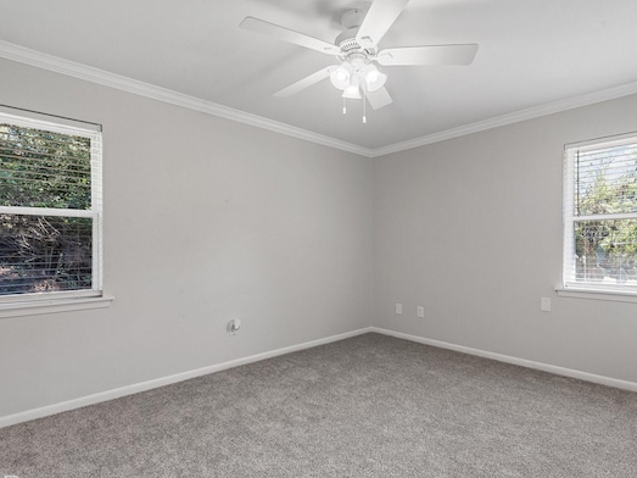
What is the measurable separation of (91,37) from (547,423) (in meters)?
3.82

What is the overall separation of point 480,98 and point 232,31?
2130mm

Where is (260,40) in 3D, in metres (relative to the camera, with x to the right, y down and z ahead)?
(-0.36, -1.24, 2.34)

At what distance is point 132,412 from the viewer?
2.59m

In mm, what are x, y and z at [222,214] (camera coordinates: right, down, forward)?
(-908, -235, 3517)

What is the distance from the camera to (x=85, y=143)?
2815 mm

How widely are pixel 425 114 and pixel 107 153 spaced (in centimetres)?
278

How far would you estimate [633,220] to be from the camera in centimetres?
293

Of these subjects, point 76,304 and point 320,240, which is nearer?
point 76,304

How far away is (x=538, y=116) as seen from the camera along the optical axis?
3402 millimetres

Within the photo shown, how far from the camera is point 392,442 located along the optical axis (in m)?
2.18

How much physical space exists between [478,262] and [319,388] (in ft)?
6.94

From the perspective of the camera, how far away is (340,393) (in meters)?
2.91

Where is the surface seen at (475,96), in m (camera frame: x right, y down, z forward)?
(1.35, -1.22, 3.15)

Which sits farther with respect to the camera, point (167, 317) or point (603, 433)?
point (167, 317)

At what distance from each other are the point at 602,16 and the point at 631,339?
239cm

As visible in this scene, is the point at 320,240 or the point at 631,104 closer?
the point at 631,104

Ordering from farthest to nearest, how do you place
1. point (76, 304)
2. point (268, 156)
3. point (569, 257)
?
point (268, 156) → point (569, 257) → point (76, 304)

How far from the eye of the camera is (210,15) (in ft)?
6.92

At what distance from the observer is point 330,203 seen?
14.7 ft

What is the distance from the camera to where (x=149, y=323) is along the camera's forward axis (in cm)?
305

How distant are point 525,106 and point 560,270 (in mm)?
1526

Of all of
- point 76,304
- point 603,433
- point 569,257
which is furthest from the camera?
point 569,257
